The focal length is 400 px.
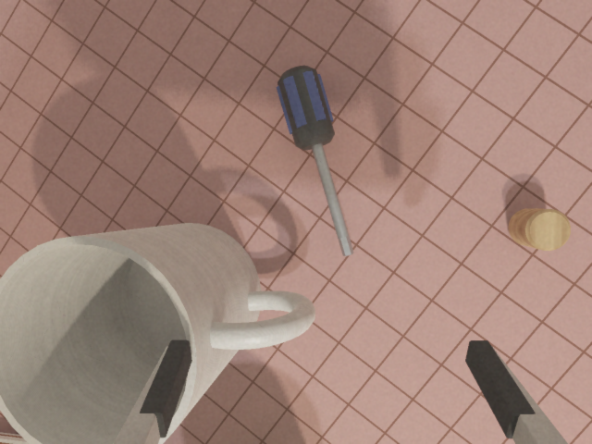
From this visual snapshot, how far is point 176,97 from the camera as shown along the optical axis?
0.23 meters

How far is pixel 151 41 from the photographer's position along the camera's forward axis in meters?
0.23

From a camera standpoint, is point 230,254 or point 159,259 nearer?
point 159,259

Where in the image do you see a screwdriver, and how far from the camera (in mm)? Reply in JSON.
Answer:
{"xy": [313, 132], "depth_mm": 199}

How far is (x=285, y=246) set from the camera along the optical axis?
0.23 m

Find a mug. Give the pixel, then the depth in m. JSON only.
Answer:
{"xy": [123, 323], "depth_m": 0.230}

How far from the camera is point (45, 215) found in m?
0.25

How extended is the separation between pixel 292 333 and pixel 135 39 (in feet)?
0.64

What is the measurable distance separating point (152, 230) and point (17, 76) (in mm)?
161

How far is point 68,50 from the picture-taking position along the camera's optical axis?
0.791 feet

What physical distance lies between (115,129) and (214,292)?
0.449ft

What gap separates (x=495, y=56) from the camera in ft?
0.68

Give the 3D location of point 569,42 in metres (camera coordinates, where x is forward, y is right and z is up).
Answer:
(0.201, 0.138, 0.091)

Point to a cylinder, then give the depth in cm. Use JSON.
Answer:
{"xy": [539, 228], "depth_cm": 18.5}

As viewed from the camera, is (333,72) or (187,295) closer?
(187,295)

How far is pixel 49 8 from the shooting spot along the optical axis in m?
0.24

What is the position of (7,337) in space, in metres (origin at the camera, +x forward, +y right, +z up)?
(0.157, -0.114, -0.045)

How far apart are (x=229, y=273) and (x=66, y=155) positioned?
0.458 feet

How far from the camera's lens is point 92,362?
0.20 metres

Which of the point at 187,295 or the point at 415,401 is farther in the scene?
the point at 415,401
